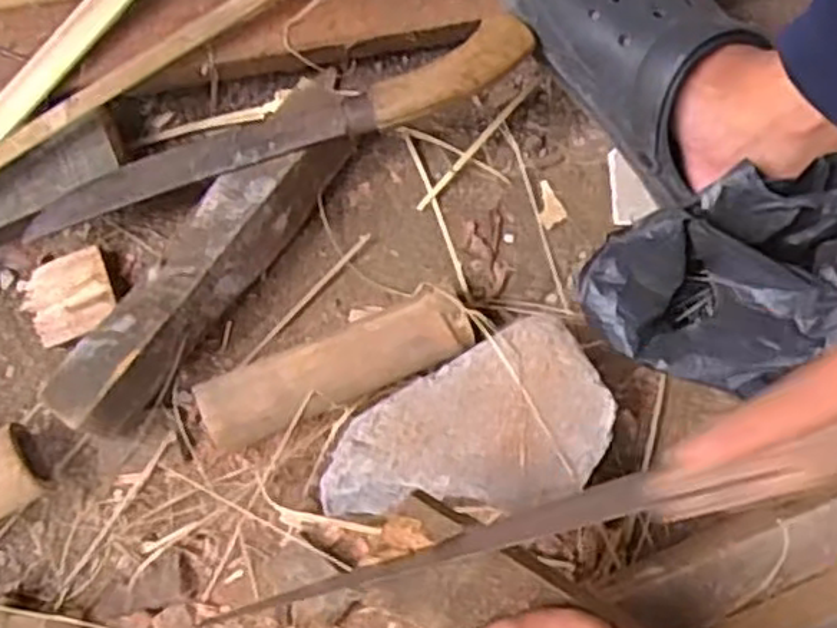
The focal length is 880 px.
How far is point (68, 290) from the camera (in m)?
0.607
